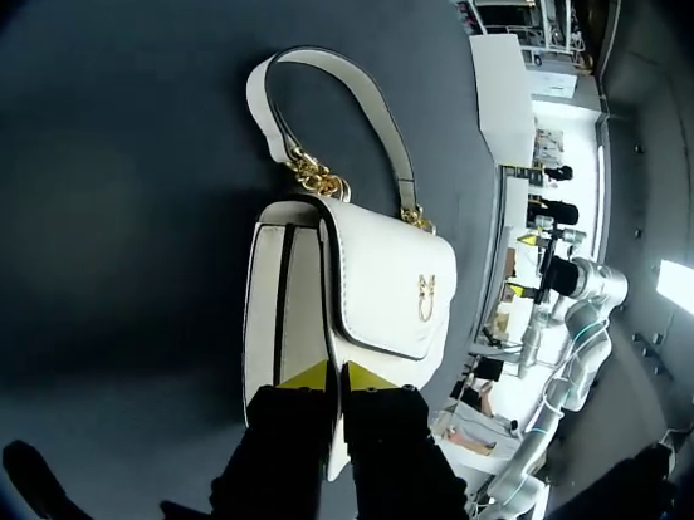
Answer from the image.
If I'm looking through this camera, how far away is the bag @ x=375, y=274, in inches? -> The bag @ x=375, y=274 sits about 5.1 in away.
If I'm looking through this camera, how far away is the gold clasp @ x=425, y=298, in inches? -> The gold clasp @ x=425, y=298 sits about 6.9 in away.
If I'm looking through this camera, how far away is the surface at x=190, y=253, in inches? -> The surface at x=190, y=253 sits about 4.2 in away.
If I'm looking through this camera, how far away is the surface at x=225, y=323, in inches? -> The surface at x=225, y=323 sits about 5.0 in away.
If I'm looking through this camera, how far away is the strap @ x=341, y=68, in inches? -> The strap @ x=341, y=68 sits about 5.8 in away.
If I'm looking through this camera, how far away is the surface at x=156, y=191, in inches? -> The surface at x=156, y=191 sits about 3.5 in away.
